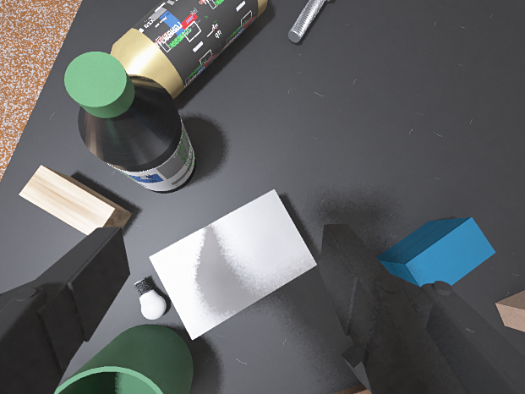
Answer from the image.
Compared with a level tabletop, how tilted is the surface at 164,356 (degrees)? 90
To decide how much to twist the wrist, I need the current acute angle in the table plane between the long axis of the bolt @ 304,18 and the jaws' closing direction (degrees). 58
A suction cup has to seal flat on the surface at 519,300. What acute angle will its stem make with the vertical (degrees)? 90
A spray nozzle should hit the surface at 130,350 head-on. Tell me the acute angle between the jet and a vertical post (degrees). 90
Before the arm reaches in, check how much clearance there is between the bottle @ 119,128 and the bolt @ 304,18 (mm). 168
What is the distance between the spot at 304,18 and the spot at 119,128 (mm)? 260
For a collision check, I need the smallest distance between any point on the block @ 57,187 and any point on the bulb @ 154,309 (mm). 49
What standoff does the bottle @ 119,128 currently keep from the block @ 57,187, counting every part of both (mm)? 29
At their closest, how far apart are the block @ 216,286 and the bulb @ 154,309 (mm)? 20
